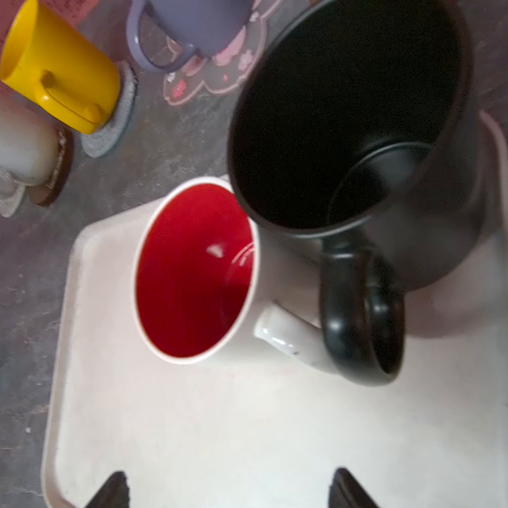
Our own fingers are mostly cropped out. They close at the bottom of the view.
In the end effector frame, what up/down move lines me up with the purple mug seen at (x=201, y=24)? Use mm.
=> up by 149 mm
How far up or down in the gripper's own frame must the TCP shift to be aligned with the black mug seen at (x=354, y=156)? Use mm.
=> up by 69 mm
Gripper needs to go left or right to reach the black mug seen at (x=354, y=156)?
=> right
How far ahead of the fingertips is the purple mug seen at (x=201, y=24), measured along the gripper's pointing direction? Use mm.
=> about 273 mm
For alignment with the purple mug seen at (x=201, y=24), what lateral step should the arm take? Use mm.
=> left by 20 mm
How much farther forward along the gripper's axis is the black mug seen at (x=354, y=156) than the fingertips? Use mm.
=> about 139 mm
